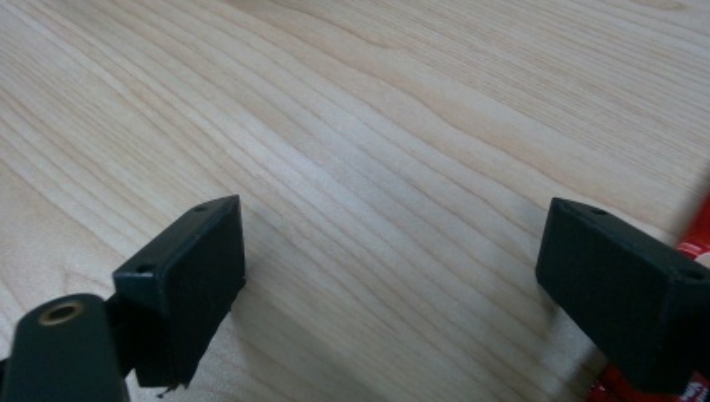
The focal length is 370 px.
Need to know the nearer one: the spot at 240,180 or the spot at 51,384. -> the spot at 51,384
Check whether the spot at 620,54 lies at a greater depth than the spot at 22,158. Answer yes or no. -> yes
What depth does the camera see the spot at 633,84 at? [cm] -> 13.3 cm
How much distance separates the camera from the spot at 268,195? [cm] -> 11.3 cm
Length of the straight line joining the spot at 633,84 and the spot at 22,158? [cm] -> 21.5 cm
Give me the range from the camera to the spot at 576,89. [cm] -> 13.2 cm
